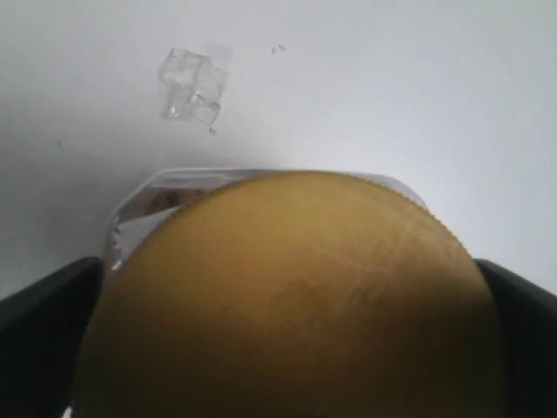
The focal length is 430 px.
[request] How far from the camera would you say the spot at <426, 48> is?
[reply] 10.7 in
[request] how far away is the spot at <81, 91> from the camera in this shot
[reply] 9.1 in
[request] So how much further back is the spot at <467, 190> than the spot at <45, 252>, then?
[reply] 2.0 in
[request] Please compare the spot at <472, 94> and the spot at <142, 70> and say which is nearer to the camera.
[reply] the spot at <142, 70>
